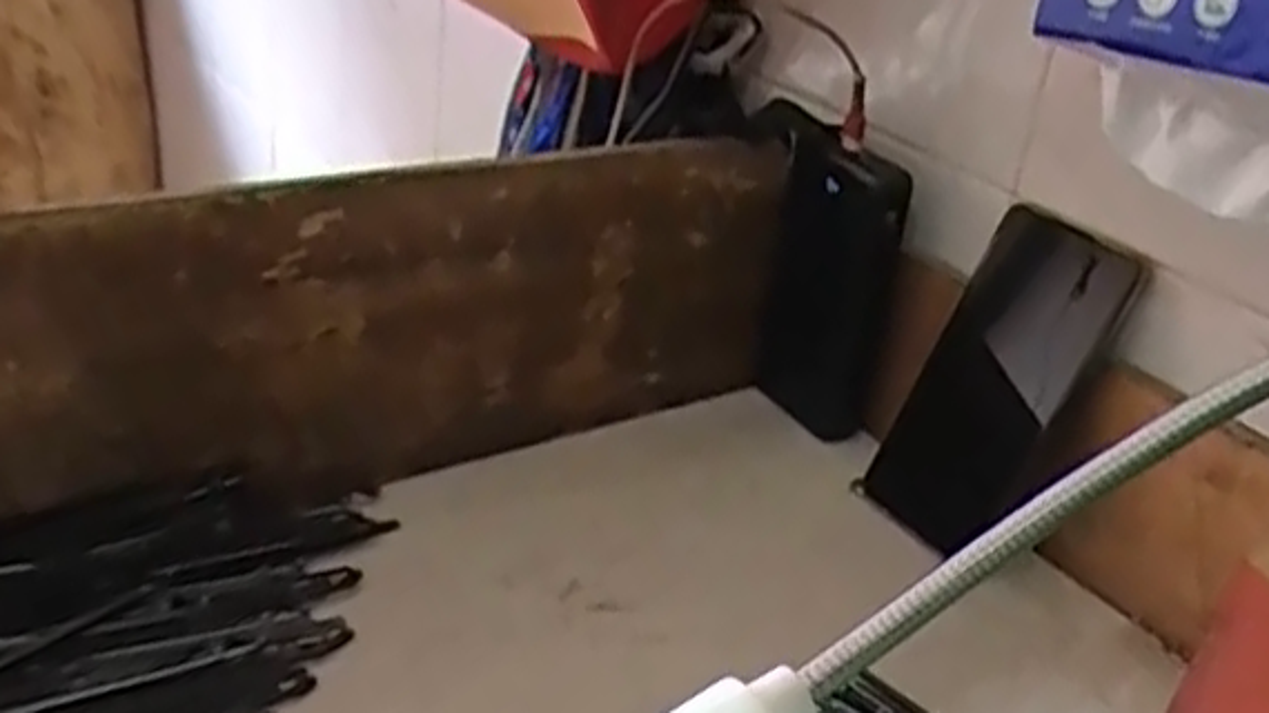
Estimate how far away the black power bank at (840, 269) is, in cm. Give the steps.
Endpoints: (814, 116), (823, 440)
Real size ≈ 17.7 cm
Size in the image = sqrt((823 - 814)^2 + (440 - 116)^2) = 324 px
Focal length ≈ 1270 px
Distance = focal length * real size / size in the image = 1270 * 17.7 / 324 = 69.4 cm
